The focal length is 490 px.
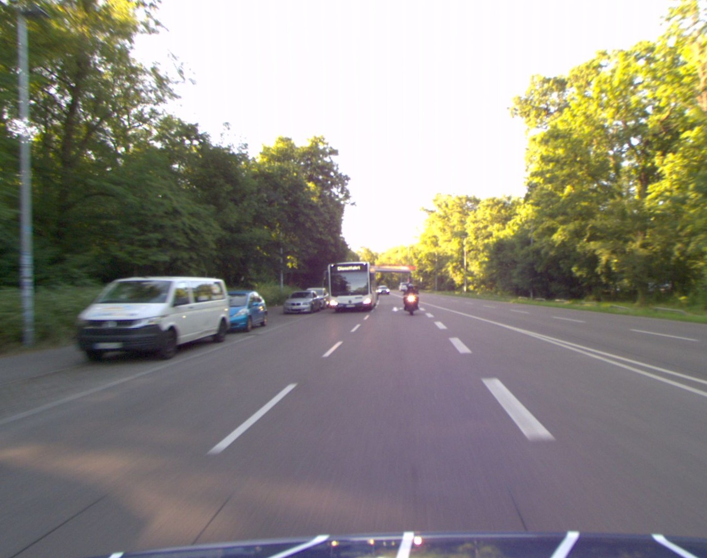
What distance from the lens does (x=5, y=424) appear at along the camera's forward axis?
7060 millimetres

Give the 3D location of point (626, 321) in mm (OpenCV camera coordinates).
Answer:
(10141, 1576, 16853)

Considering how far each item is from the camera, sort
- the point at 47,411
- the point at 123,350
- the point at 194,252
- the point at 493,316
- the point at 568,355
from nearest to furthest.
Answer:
the point at 47,411
the point at 568,355
the point at 123,350
the point at 493,316
the point at 194,252

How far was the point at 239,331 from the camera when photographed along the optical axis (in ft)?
58.8

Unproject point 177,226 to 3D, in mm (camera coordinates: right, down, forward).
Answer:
(-7352, -2216, 21897)

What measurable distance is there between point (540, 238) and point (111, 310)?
3298cm

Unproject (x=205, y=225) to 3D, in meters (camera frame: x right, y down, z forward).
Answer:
(-6.84, -2.50, 24.27)

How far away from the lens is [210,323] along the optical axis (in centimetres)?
1413

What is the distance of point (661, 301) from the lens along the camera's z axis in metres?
25.4

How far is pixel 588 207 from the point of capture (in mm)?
30270

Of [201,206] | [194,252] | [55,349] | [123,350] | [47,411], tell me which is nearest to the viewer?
[47,411]

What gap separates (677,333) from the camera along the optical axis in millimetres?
13049

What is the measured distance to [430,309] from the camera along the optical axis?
28.5 m

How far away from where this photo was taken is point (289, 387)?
27.8ft

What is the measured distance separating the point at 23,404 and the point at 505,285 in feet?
158

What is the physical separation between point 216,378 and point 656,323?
14.7 metres

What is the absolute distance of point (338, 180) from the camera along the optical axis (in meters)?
52.6

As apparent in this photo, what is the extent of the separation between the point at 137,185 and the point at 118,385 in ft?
47.0

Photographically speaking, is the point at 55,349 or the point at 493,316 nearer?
the point at 55,349

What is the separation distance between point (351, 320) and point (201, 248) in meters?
7.78

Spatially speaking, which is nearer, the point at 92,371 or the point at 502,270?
the point at 92,371

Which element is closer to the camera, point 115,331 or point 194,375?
point 194,375

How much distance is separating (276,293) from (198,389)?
31.7 m
